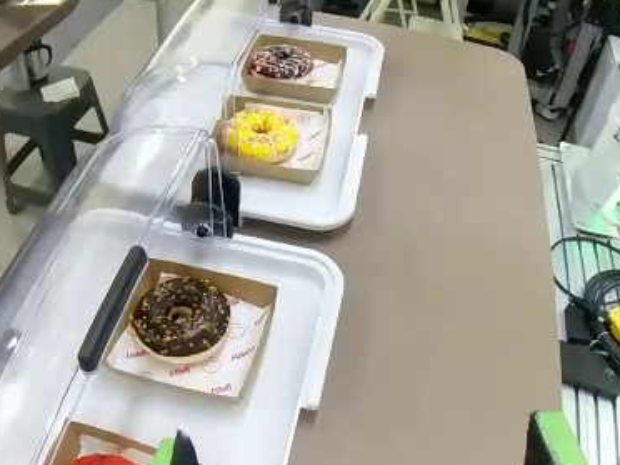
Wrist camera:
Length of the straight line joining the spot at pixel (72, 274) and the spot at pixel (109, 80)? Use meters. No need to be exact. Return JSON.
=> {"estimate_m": 2.26}
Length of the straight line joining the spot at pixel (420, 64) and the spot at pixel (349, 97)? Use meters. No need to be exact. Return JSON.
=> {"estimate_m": 0.18}
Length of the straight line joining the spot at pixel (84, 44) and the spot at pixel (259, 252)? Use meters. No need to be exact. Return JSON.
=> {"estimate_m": 2.46}
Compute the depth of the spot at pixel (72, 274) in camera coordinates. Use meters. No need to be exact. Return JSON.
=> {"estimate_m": 0.42}
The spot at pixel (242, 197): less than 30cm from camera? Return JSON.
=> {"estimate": false}
